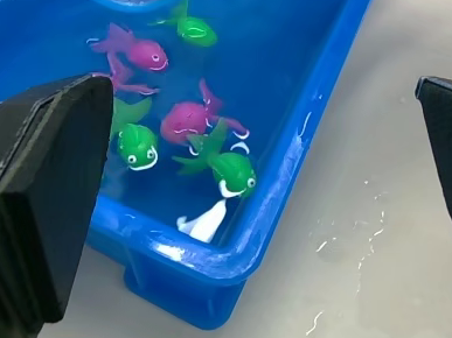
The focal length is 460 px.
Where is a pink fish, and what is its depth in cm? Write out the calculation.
Position in the image: (145, 54)
Edges: (107, 38), (167, 61)
Apparent size = √((167 - 107)² + (61 - 38)²) = 64 px
Physical size ≈ 3.5 cm
Distance = focal length · physical size / apparent size = 460 · 3.5 / 64 = 25.2 cm
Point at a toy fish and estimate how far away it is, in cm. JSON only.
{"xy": [136, 139], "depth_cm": 20.4}
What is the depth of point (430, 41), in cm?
34.3
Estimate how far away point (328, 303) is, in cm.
21.2
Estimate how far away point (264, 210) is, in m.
0.149
